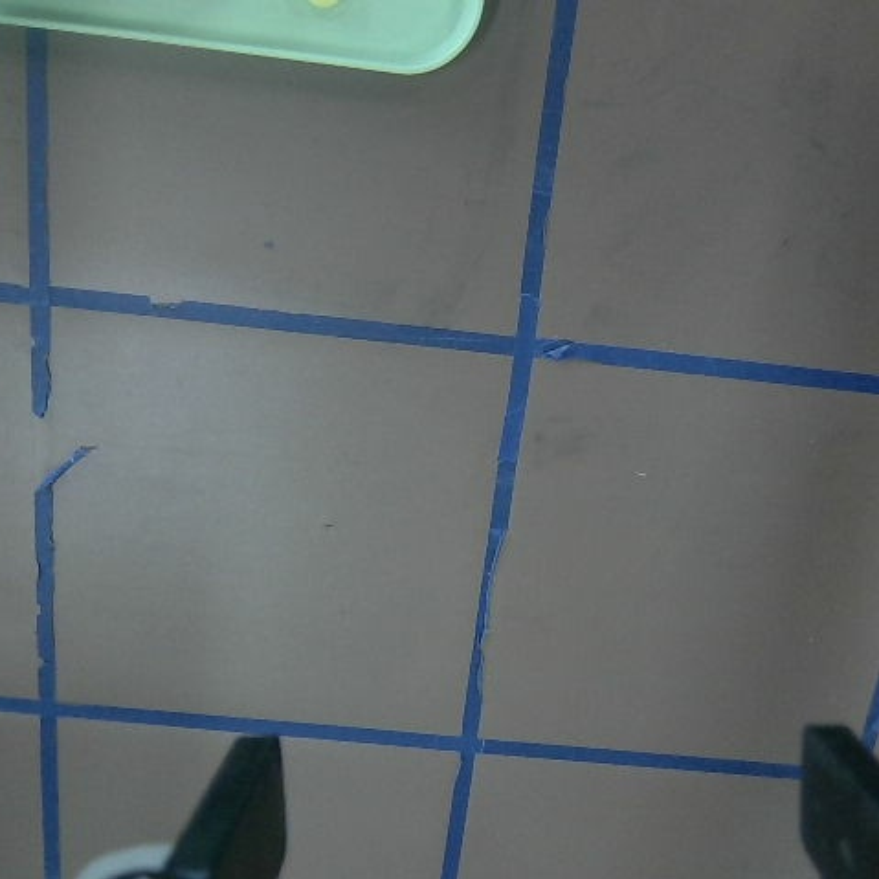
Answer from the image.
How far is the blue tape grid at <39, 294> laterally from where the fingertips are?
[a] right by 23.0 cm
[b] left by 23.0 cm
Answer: b
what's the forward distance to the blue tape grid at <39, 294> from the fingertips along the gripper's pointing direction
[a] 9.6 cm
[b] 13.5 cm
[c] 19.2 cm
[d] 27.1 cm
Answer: d
